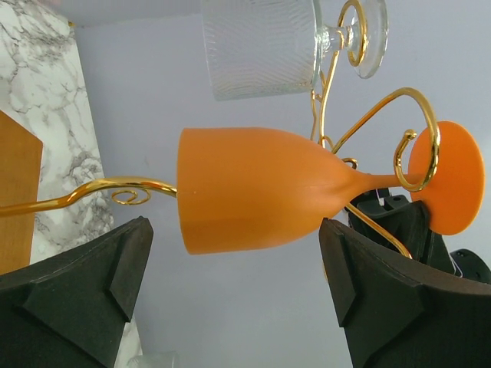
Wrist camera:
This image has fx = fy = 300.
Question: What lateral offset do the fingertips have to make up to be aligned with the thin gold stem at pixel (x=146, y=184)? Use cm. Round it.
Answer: left 8

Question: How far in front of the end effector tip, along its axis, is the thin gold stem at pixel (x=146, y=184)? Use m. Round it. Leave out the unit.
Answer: 0.08

